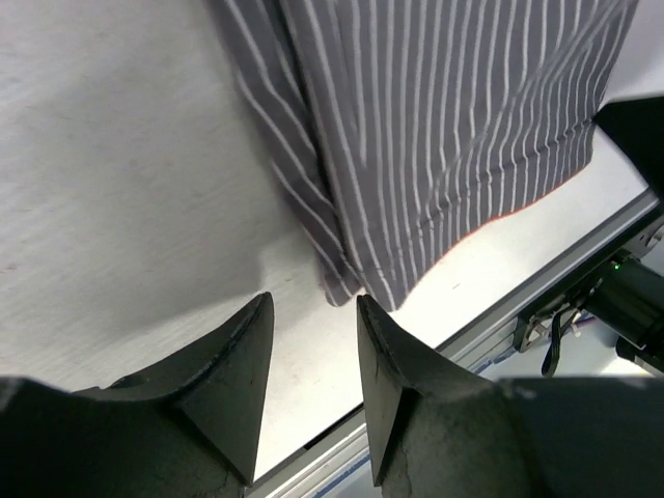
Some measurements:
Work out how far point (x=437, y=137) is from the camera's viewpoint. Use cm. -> Point (x=437, y=137) sits about 16.0 centimeters away.
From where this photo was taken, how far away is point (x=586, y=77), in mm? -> Depth: 190 millimeters.
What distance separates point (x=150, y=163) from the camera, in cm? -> 10.8 centimeters from the camera.
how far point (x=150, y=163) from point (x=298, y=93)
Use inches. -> roughly 1.8 inches
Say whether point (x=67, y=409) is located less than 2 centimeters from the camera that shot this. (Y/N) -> N
